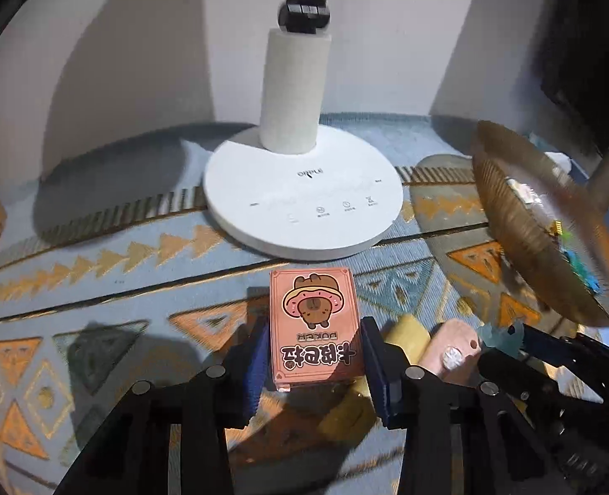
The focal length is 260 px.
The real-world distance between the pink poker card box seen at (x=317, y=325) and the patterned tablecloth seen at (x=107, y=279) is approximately 0.142 m.
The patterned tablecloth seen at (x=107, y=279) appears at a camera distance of 0.136 m.
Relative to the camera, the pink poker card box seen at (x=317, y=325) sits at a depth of 0.110 m.
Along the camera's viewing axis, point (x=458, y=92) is 0.261 m out.
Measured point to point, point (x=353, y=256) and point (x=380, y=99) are 0.211 m apart.
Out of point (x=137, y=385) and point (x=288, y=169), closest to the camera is point (x=137, y=385).
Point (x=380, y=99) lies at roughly 0.259 m from the camera.
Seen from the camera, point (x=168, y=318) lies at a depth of 0.128 m.
